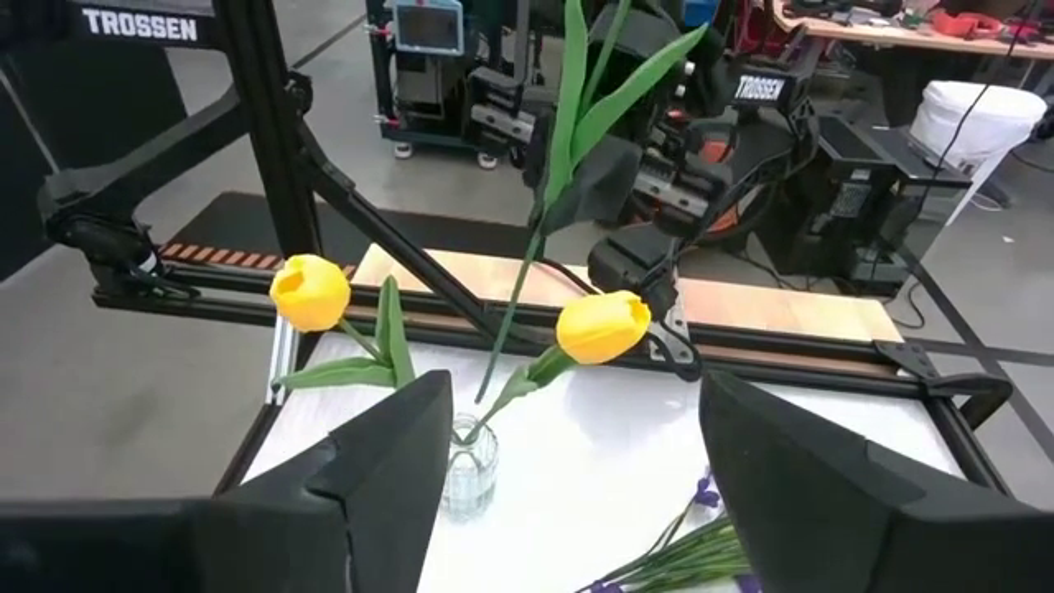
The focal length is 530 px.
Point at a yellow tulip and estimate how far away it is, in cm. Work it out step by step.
Position in the image: (308, 285)
Edges: (284, 265), (339, 320)
Span in pixels = √((339 − 284)² + (320 − 265)²) = 78 px
Actual span ≈ 3.7 cm
Depth = focal length × actual span ÷ span in pixels = 530 × 3.7 ÷ 78 = 25.1 cm
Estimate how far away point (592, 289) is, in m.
0.721
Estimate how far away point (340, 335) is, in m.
0.635
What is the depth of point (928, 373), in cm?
62.5
